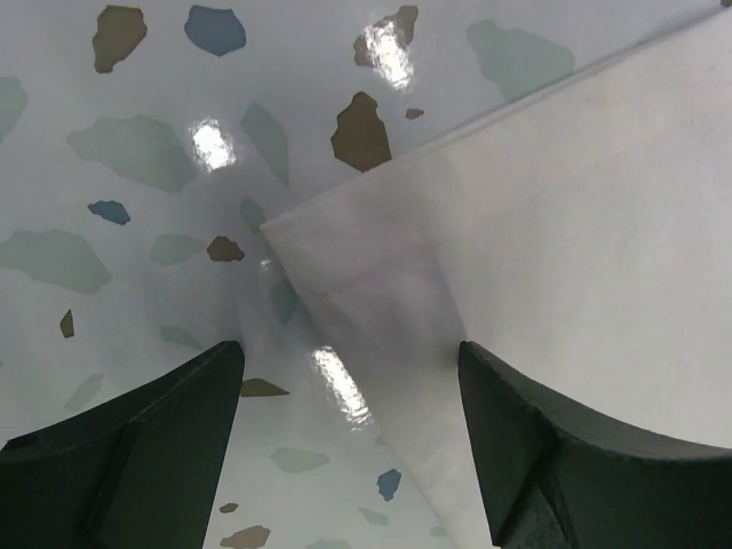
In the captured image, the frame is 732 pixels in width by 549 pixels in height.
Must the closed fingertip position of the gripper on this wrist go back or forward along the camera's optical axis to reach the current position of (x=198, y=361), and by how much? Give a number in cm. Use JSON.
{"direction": "back", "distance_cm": 2.7}

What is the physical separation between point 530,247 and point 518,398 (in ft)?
0.214

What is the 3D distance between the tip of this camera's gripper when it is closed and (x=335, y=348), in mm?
7

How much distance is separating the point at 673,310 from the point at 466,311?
7.5 cm

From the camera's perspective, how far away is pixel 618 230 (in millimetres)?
145

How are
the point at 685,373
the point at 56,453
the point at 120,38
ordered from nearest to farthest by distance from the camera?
1. the point at 56,453
2. the point at 120,38
3. the point at 685,373

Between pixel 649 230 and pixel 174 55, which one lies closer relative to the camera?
pixel 174 55

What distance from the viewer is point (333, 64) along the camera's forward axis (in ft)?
0.404

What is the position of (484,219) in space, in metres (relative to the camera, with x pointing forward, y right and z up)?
(0.141, 0.035, 0.019)

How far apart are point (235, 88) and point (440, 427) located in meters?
0.133

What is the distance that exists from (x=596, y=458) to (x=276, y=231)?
10.6 centimetres

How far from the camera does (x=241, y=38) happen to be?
0.392ft

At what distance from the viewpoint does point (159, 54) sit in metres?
0.120

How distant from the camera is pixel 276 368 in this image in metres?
0.154

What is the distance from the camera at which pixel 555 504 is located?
7.5 centimetres

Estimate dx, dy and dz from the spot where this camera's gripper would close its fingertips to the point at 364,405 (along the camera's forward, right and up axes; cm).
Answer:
(1.3, 0.5, -2.2)

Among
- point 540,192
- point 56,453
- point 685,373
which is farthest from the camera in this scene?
point 685,373

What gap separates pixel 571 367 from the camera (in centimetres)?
16.2

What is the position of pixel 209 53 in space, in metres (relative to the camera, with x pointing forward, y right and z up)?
(0.120, -0.045, 0.061)

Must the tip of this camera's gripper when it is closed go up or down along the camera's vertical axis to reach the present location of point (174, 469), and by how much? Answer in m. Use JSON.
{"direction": "down", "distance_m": 0.018}

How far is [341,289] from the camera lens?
146 millimetres

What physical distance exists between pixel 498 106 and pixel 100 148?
116mm

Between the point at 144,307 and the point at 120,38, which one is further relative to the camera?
the point at 144,307

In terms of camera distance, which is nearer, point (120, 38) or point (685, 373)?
point (120, 38)

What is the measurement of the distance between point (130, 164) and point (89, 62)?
2.8 cm

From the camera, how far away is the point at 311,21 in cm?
11.9

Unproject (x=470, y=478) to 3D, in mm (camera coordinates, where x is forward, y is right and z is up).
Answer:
(177, 39, -80)
